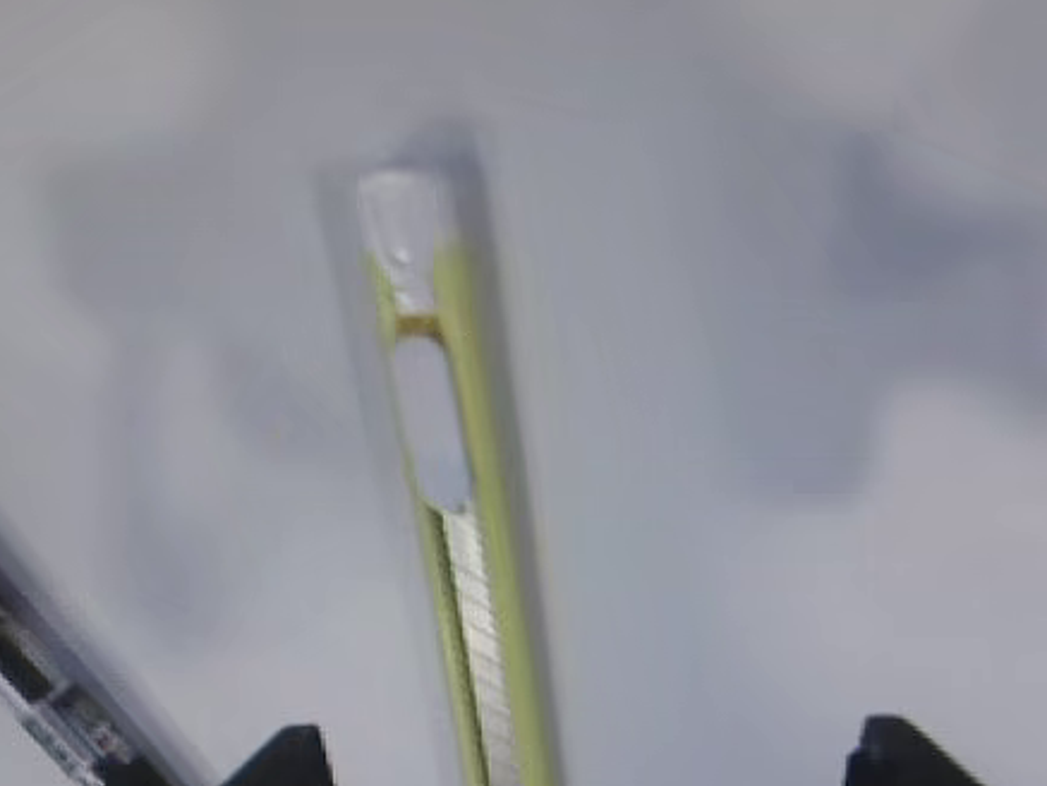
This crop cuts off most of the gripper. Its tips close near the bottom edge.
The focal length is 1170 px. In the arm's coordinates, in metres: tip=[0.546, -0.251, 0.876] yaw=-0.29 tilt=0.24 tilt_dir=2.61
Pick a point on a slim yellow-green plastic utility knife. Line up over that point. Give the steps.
Slim yellow-green plastic utility knife: at (425, 288)
Where the gripper would land: (682, 496)
Gap right in the image ≈ -0.039 m
Gap up in the image ≈ 0.034 m
Image right, in the arm's axes = (cos(yaw), sin(yaw)) = (cos(-0.29), sin(-0.29)) = (0.958, -0.286)
Image up, in the arm's axes = (-sin(yaw), cos(yaw)) = (0.286, 0.958)
Move = gap right · image right + gap up · image up = -0.039 · (0.958, -0.286) + 0.034 · (0.286, 0.958) = (-0.028, 0.044) m
Target = tip + move = (0.546, -0.251) + (-0.028, 0.044) = (0.518, -0.207) m
Length of the move = √((-0.028)² + 0.044²) = 0.052 m
Lined up to begin with (within 0.02 m)? 0.052 ≥ 0.02, so no
